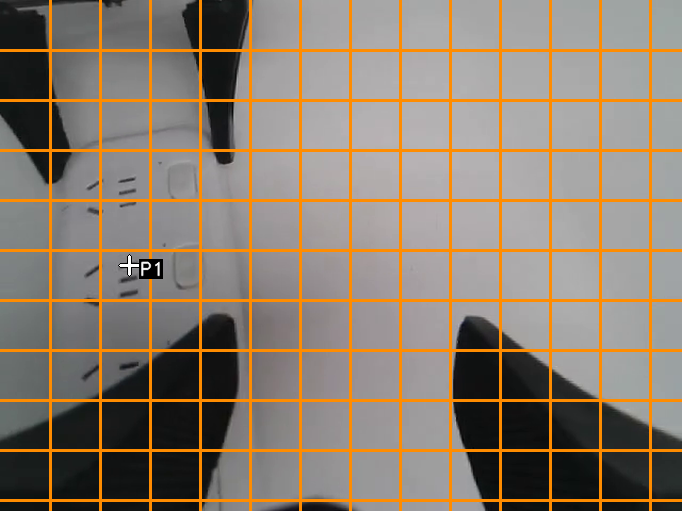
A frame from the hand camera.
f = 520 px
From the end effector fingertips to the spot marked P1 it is 136 mm.
